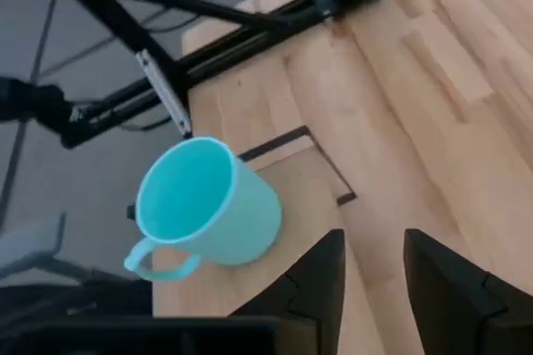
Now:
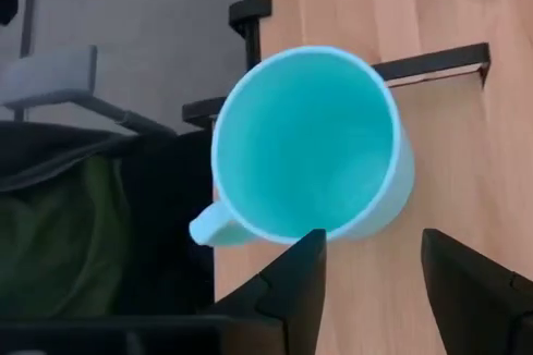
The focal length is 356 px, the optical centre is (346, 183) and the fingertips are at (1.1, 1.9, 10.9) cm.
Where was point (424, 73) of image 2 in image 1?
[270, 150]
